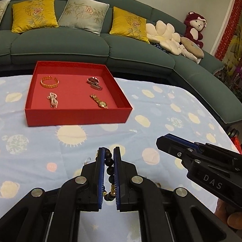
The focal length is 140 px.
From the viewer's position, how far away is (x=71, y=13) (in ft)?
3.114

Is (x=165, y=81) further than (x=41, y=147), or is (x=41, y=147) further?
(x=165, y=81)

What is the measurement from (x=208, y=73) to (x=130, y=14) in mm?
1045

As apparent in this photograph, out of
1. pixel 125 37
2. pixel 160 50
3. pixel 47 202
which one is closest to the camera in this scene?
pixel 47 202

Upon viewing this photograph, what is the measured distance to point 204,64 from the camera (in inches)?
63.87

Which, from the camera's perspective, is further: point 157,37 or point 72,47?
point 157,37

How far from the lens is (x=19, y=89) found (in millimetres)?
324

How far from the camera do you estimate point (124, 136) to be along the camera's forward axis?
0.331 m

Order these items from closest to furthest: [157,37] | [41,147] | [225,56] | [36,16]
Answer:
[41,147], [36,16], [157,37], [225,56]

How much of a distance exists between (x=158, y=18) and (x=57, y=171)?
2.027m

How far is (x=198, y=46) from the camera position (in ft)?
5.704

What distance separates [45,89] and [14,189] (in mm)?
288

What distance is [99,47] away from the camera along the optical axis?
2.979 ft

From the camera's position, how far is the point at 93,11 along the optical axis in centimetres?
100.6

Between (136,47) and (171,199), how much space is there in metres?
1.201

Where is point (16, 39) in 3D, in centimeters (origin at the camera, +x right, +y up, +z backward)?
(-69.1, 55.0, -65.0)

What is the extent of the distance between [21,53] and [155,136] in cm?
90.7

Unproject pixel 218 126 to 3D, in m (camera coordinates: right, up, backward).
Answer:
(0.451, -0.027, -0.548)

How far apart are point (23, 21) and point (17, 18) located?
0.268ft

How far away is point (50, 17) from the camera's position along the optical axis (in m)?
0.872

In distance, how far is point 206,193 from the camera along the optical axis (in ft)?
0.899

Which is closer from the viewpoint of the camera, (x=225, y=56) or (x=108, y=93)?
(x=108, y=93)

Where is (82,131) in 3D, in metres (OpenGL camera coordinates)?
(-0.083, -0.024, -0.301)
